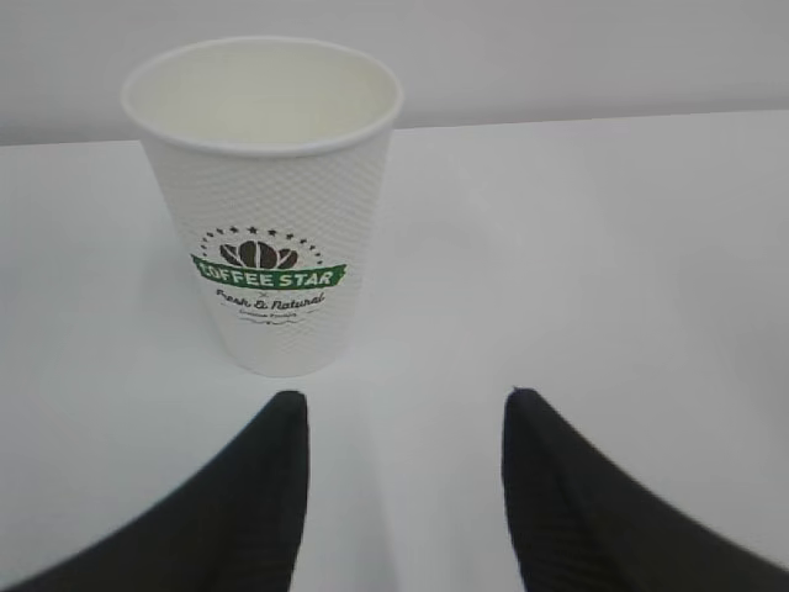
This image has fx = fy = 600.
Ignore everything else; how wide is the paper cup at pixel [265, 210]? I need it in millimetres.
around 77 millimetres
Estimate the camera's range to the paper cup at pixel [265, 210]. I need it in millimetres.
around 188 millimetres
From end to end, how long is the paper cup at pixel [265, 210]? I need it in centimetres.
around 11.5 centimetres
